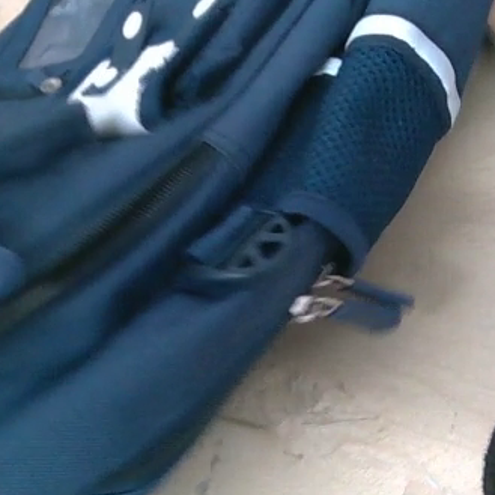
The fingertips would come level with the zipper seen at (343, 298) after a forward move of 11.0 cm.
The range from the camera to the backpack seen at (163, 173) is 20.4 cm.
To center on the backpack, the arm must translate left.
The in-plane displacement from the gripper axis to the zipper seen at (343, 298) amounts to 3.6 cm right and 3.8 cm down.
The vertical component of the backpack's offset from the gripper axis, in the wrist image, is 0.3 cm up.
